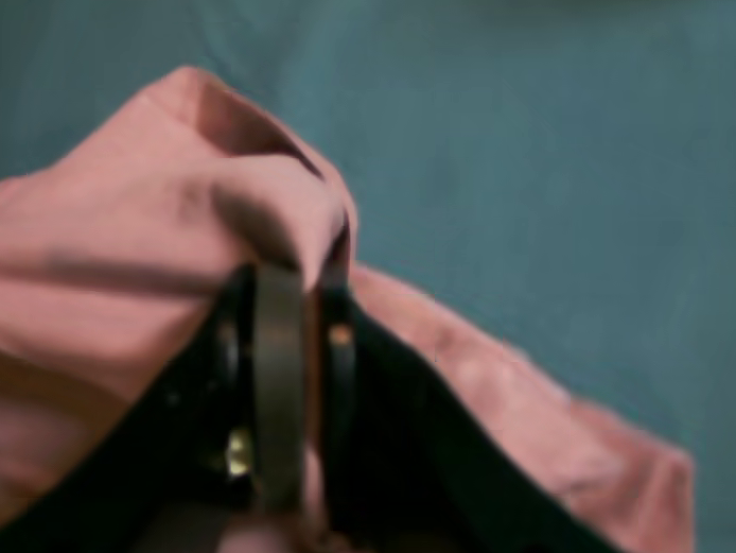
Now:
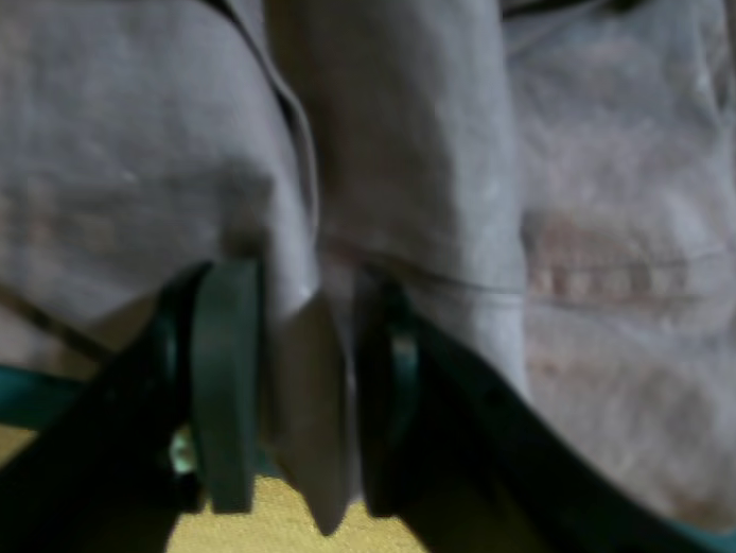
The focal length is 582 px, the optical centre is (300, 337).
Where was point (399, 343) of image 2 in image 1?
on the gripper
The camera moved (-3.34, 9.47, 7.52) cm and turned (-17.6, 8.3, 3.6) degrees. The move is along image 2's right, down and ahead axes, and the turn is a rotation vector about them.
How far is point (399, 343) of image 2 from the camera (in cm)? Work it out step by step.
Same point in image 1: it moves with the camera, so can't triangulate
Depth by eye ≈ 8.5 cm
